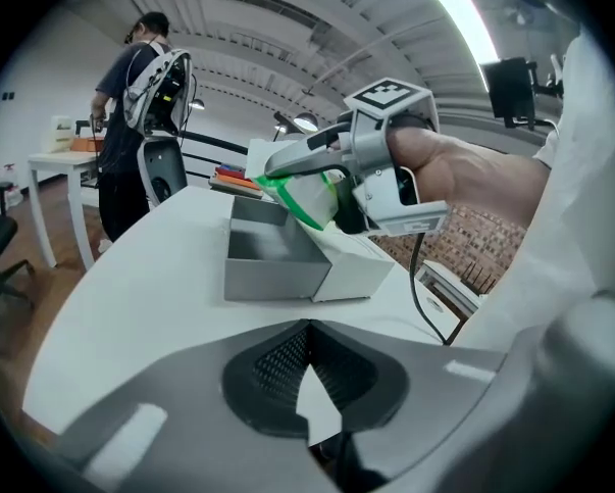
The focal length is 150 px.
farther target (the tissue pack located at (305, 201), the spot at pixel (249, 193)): The spot at pixel (249, 193)
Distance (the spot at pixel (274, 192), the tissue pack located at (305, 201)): 3.6 centimeters
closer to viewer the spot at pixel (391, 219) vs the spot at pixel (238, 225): The spot at pixel (391, 219)
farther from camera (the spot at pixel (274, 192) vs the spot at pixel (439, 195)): The spot at pixel (274, 192)
